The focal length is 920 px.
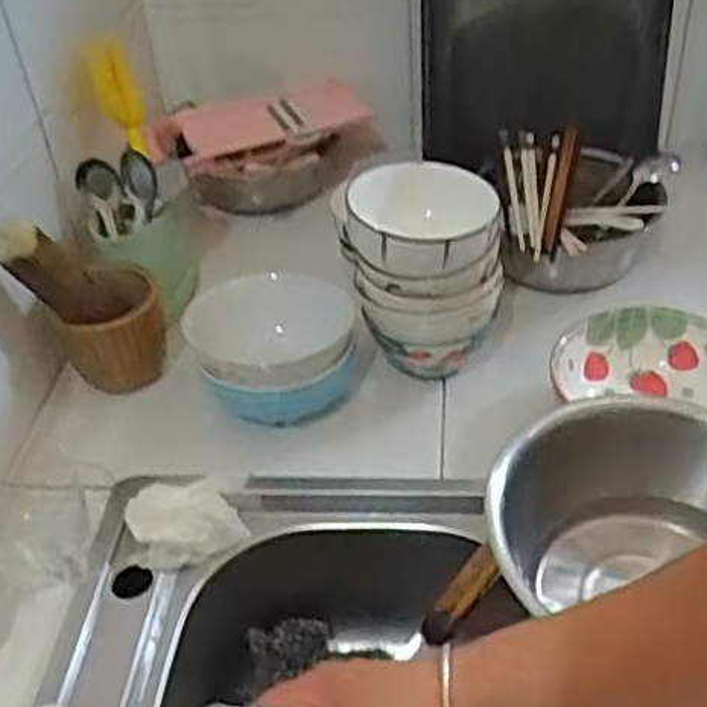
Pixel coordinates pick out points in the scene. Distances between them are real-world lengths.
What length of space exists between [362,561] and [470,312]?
226 mm

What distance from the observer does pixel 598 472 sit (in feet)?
2.21

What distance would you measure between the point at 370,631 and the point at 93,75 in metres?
0.59

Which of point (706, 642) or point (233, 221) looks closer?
point (706, 642)

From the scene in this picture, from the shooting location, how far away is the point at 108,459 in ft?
2.65

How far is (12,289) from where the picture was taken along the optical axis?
80.1 cm

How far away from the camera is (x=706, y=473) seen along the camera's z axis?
663 mm

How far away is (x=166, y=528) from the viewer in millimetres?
713

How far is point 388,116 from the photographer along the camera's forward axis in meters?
1.18

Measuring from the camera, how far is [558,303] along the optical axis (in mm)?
931

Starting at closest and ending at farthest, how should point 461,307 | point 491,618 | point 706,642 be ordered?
point 706,642 → point 491,618 → point 461,307

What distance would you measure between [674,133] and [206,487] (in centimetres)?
78.9

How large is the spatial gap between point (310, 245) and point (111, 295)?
0.35 m

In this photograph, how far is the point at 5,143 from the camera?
2.929ft

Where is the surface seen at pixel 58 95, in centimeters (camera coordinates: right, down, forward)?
(-28.1, -24.7, 90.3)

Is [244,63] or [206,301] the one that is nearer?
[206,301]

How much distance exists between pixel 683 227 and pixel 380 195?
0.43 m

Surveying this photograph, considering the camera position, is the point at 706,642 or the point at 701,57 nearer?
the point at 706,642

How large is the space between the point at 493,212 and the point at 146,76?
0.57m

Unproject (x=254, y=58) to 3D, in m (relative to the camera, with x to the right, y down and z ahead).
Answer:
(-0.124, -0.371, 1.177)

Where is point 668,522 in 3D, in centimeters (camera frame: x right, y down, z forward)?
(23.6, 12.7, 67.4)

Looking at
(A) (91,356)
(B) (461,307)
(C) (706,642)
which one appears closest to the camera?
(C) (706,642)

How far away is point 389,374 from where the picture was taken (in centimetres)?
84.2
